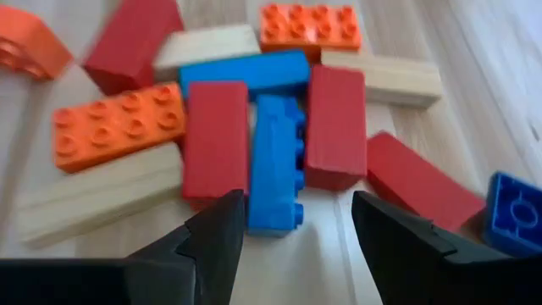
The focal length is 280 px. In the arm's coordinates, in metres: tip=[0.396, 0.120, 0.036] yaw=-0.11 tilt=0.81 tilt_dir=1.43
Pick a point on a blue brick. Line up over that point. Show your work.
Blue brick: pixel (277, 161)
Where the gripper would land: (299, 206)
Offset right in the image: about -0.009 m
Offset up in the image: about 0.020 m
Image right, in the arm's axes = (cos(yaw), sin(yaw)) = (cos(-0.11), sin(-0.11)) = (0.994, -0.110)
Image up, in the arm's axes = (-sin(yaw), cos(yaw)) = (0.110, 0.994)
Move = offset right * image right + offset up * image up = -0.009 * (0.994, -0.110) + 0.020 * (0.110, 0.994) = (-0.007, 0.021) m
Goal = tip + move = (0.396, 0.120) + (-0.007, 0.021) = (0.389, 0.141) m
Length of the move = sqrt((-0.007)^2 + 0.021^2) = 0.022 m
Already lined up (within 0.02 m)? 0.022 >= 0.02, so no
